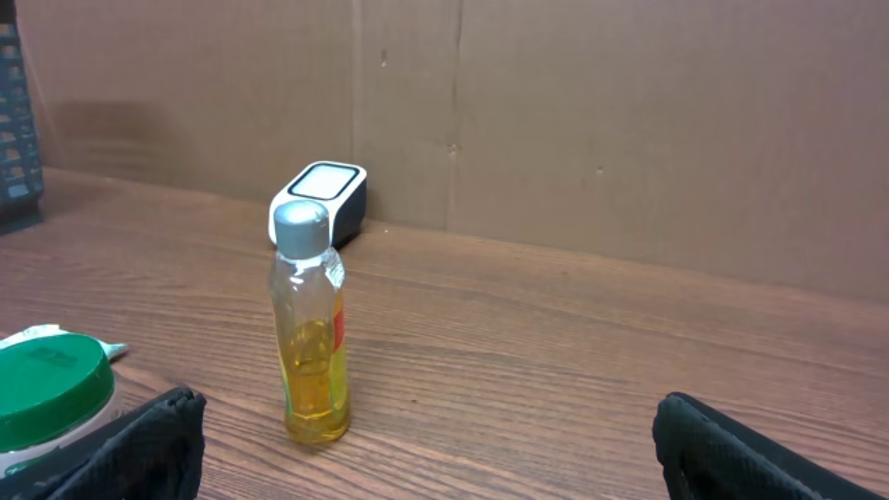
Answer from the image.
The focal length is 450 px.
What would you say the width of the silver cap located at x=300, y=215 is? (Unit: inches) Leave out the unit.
1.1
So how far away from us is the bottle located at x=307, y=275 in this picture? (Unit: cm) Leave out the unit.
26.3
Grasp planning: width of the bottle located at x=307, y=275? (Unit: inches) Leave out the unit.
1.6
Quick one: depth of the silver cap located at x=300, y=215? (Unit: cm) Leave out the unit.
25.4
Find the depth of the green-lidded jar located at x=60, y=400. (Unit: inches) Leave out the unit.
9.0
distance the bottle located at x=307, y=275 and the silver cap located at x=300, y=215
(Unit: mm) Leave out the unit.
36
